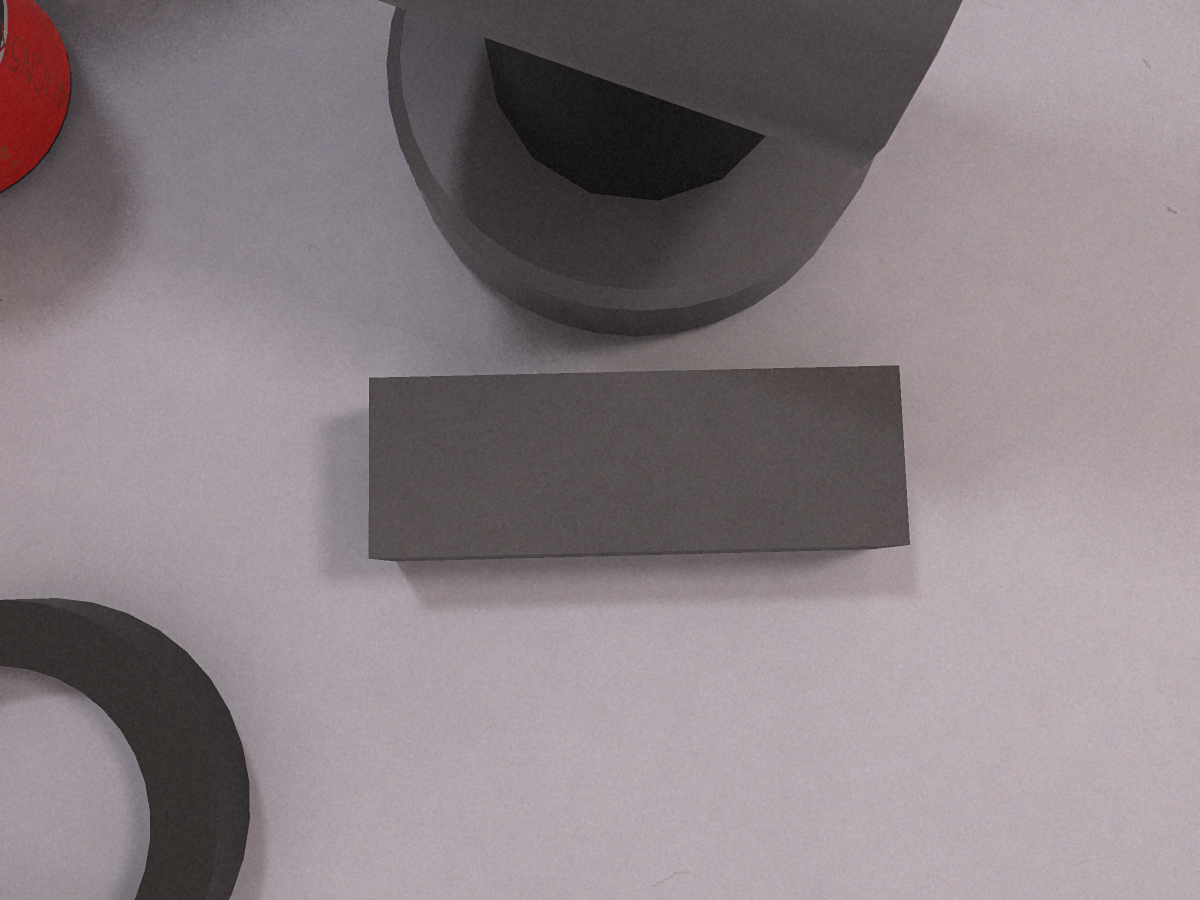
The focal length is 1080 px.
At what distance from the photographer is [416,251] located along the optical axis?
0.290m

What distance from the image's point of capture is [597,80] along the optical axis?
0.649 feet

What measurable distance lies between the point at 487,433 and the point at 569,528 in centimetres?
2.9

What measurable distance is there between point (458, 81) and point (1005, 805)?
0.225m

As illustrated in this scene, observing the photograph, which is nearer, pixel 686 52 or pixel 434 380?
pixel 686 52

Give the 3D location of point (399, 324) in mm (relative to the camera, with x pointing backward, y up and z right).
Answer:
(-287, 33, -53)

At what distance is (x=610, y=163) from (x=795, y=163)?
0.161ft

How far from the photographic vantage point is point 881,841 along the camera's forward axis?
272 mm

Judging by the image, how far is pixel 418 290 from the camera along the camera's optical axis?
288mm

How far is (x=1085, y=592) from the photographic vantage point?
28.0 cm

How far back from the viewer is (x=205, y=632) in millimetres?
277

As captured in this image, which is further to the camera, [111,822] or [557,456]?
[111,822]

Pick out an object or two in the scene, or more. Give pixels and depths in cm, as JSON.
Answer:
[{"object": "block", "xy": [636, 463], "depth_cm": 24.9}]

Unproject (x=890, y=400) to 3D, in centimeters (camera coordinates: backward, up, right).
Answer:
(-25.1, 1.1, 6.7)

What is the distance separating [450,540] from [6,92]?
15.5cm

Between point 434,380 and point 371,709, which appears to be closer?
point 434,380

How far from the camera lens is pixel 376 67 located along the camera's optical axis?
296mm

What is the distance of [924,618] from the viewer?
0.279 m
